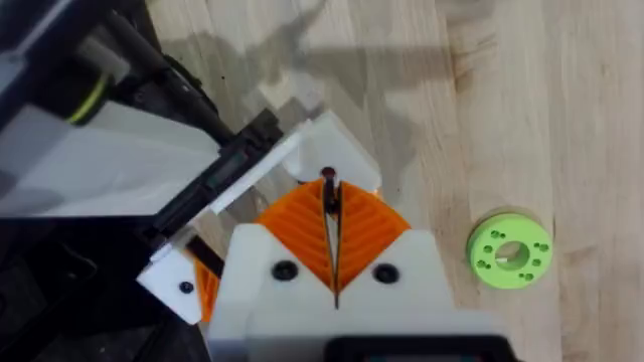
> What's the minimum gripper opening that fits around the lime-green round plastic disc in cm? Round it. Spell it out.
nine centimetres
